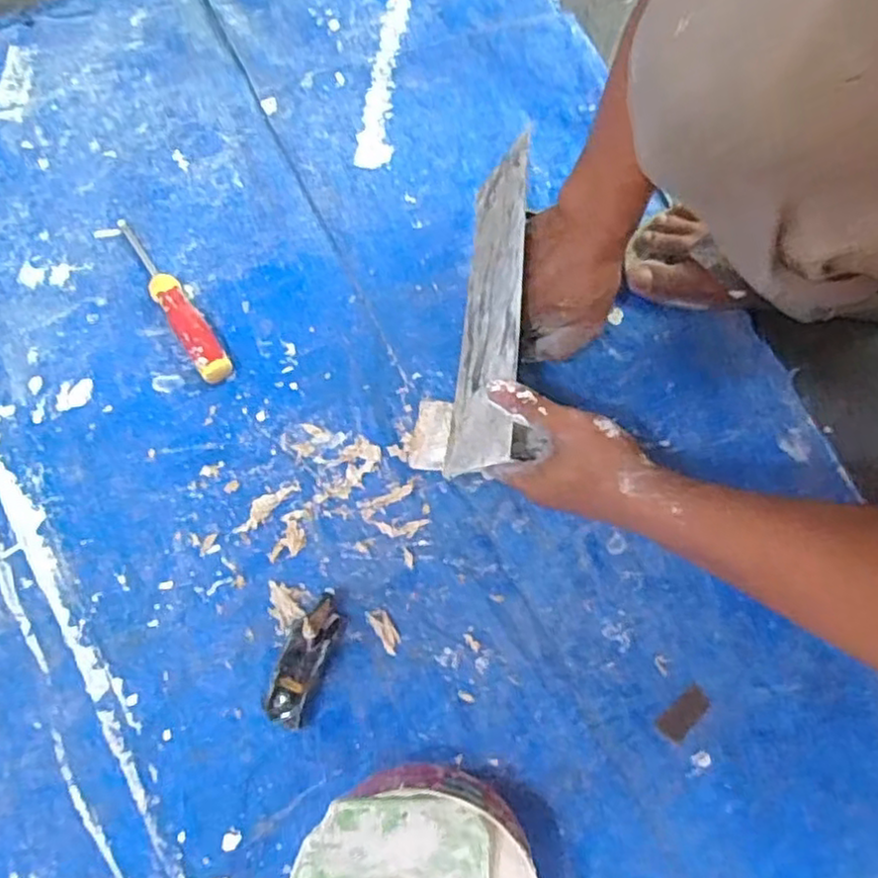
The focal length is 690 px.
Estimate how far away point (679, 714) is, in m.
0.55
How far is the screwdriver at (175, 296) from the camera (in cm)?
61.0
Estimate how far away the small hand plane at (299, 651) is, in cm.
53.7
